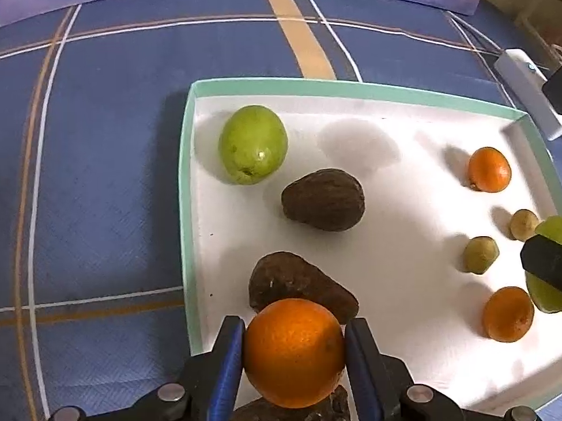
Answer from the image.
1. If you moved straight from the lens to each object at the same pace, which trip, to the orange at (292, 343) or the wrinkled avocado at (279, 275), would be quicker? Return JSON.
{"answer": "the orange"}
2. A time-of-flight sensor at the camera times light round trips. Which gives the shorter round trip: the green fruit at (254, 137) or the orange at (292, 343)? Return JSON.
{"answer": "the orange"}
